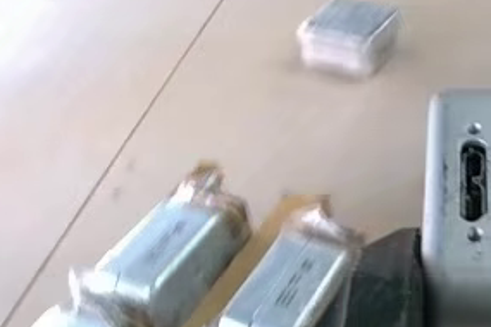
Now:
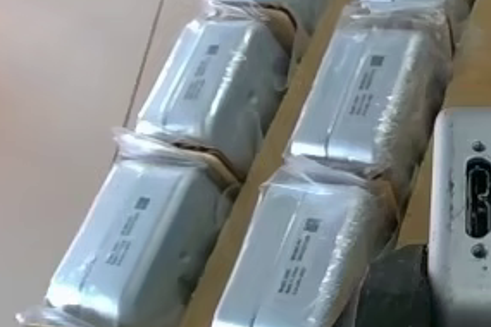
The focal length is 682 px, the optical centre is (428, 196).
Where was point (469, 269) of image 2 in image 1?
moved
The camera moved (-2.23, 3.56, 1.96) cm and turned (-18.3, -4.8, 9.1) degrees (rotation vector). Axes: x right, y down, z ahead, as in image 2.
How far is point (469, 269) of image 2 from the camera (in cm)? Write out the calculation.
Same point in image 1: it moved, so can't triangulate
Depth ≈ 8.2 cm
